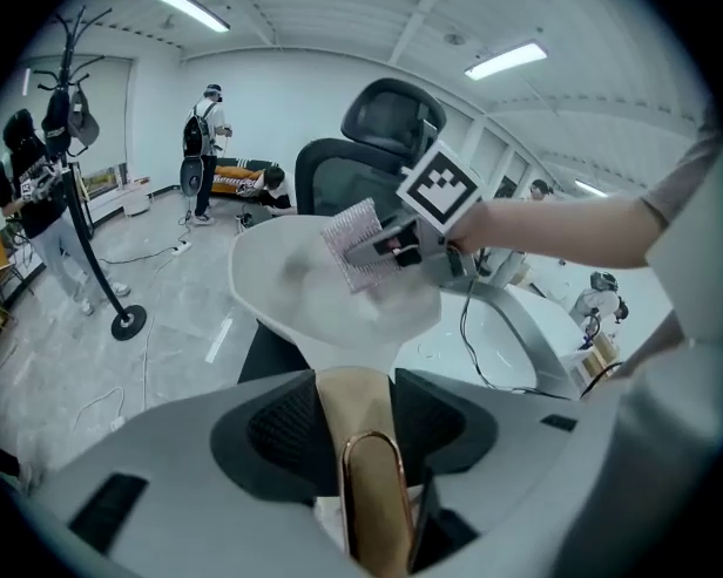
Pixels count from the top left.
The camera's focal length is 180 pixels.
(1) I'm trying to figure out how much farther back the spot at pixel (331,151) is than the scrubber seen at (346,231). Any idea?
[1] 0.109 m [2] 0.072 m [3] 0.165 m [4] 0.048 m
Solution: [4]
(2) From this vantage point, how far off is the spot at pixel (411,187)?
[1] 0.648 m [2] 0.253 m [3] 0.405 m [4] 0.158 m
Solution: [4]
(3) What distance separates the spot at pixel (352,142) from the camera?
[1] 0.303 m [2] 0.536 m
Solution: [1]
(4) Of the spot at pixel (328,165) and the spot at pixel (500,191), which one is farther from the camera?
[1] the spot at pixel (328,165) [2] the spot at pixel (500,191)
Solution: [2]
